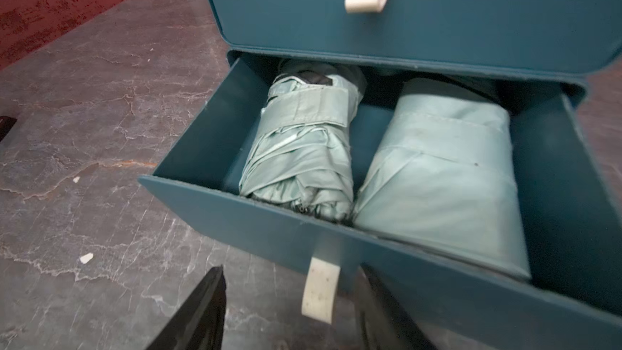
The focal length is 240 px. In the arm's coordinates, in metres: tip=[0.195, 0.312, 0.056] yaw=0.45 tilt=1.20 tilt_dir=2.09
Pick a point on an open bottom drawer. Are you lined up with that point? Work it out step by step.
Open bottom drawer: pixel (204, 140)
Spot straight below the gripper: (302, 306)
Gap right in the picture ≈ -0.057 m
Gap up in the picture ≈ 0.081 m
Picture right, in the arm's axes = (cos(yaw), sin(yaw)) = (cos(0.45), sin(0.45)) = (0.900, 0.435)
Picture up, in the arm's axes = (-sin(yaw), cos(yaw)) = (-0.435, 0.900)
Move = gap right × picture right + gap up × picture up = -0.057 × (0.900, 0.435) + 0.081 × (-0.435, 0.900) = (-0.087, 0.048) m
New position = tip + move = (0.195, 0.312) + (-0.087, 0.048) = (0.108, 0.360) m
Distance to move = √((-0.087)² + 0.048²) = 0.099 m
Lined up (within 0.02 m)? 0.099 ≥ 0.02, so no
